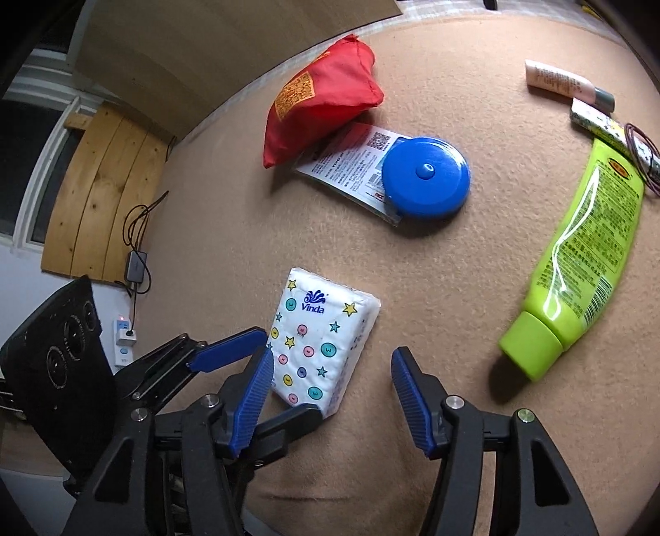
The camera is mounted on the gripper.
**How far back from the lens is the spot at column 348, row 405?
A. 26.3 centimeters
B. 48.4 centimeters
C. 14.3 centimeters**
C

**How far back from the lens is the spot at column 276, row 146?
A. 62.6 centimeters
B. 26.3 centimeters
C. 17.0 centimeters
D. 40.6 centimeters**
C

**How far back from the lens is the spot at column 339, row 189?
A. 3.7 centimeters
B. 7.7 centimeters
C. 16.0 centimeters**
C

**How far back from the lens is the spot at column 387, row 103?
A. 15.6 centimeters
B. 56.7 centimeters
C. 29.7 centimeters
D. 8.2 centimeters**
A

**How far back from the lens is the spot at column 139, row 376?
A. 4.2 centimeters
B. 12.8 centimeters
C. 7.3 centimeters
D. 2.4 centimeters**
B

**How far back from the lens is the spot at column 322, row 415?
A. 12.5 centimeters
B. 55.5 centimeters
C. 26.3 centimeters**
A

